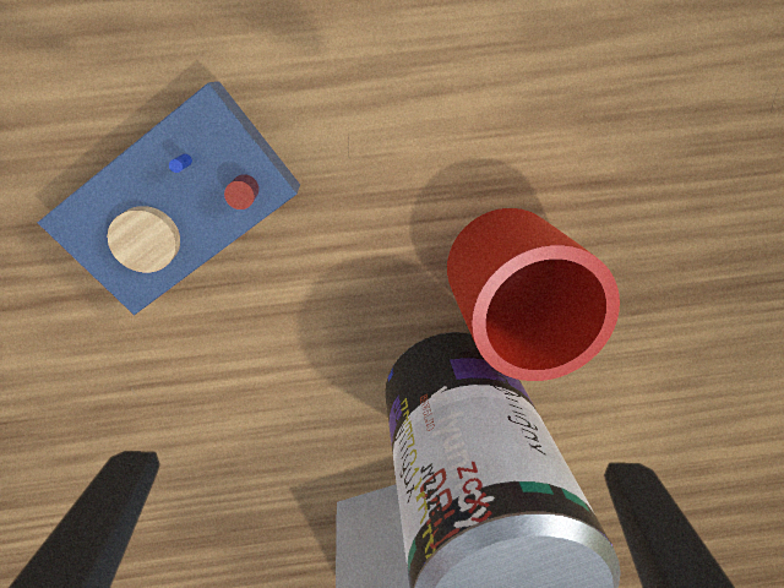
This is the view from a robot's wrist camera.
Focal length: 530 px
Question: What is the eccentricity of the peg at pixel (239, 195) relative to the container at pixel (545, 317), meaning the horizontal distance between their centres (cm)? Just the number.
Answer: 12.0

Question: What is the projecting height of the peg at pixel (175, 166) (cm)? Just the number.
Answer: 1.3

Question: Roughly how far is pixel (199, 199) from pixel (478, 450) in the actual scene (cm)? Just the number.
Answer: 14.1

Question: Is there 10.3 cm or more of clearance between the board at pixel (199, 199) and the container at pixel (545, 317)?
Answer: No

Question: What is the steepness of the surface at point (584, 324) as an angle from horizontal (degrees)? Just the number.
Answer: 90

